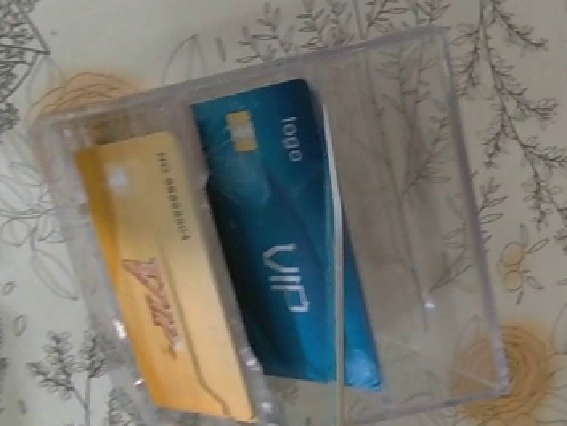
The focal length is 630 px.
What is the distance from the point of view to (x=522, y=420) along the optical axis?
0.24 meters

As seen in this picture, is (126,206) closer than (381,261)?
Yes

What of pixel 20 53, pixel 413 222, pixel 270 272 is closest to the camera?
pixel 270 272

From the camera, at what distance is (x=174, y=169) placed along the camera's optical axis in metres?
0.17

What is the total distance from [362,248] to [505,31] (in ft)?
0.30

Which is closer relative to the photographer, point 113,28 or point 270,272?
point 270,272

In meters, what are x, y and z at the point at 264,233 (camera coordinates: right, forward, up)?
(-0.005, 0.175, -0.006)

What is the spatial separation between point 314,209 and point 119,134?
0.08 meters

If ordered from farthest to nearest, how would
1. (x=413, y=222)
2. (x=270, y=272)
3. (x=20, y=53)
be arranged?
(x=413, y=222), (x=20, y=53), (x=270, y=272)

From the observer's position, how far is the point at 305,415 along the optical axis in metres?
0.23

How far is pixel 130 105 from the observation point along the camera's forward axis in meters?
0.21

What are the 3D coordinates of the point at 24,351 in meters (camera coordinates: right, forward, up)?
(-0.087, 0.219, -0.047)

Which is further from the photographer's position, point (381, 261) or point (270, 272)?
point (381, 261)

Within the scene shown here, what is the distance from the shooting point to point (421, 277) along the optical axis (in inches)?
9.05

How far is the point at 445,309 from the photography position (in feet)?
0.76

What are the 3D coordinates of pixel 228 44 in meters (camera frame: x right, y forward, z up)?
(-0.018, 0.209, 0.056)

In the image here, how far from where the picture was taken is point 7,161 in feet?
0.68

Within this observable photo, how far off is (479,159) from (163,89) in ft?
0.37

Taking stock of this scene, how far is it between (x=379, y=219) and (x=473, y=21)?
7.7 centimetres

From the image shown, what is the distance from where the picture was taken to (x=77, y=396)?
0.22m

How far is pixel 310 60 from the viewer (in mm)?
212

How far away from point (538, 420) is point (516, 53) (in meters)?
0.14

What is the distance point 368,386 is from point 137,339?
81 mm
